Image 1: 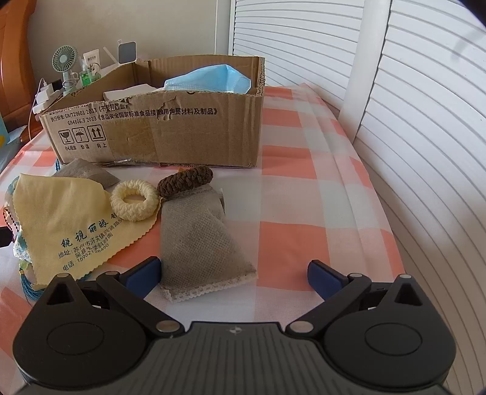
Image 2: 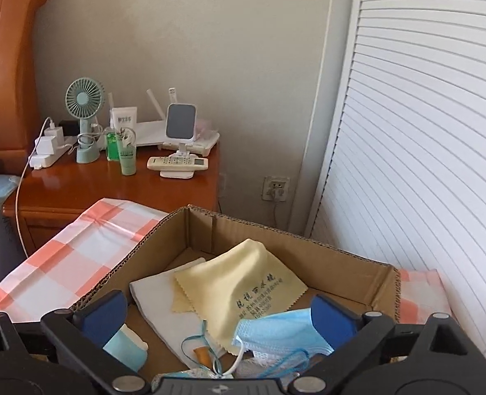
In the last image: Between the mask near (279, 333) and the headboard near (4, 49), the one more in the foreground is the mask.
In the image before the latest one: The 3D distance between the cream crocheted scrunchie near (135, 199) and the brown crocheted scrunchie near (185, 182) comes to 5.1cm.
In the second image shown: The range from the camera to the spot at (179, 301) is 28.6cm.
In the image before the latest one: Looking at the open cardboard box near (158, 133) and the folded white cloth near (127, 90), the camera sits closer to the open cardboard box.
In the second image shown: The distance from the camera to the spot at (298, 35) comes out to 76.9cm.
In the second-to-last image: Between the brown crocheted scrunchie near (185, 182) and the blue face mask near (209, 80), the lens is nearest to the brown crocheted scrunchie.
